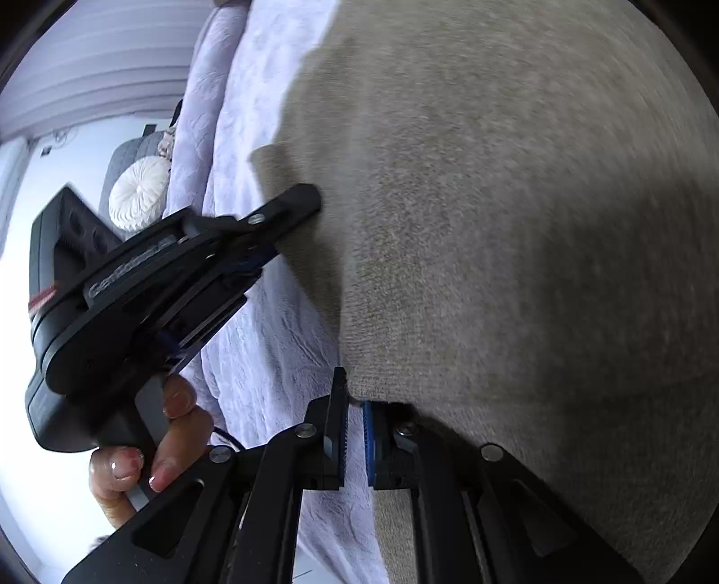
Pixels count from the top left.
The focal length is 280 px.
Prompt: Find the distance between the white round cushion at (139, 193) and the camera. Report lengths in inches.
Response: 32.3 in

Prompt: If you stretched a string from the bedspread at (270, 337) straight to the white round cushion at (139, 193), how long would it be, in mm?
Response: 1169 mm

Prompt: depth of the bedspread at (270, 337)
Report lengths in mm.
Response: 170 mm

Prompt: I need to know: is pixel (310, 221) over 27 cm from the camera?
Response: No

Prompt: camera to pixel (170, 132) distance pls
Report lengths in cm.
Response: 87.5 cm

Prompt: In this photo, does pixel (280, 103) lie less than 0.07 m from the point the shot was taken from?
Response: No

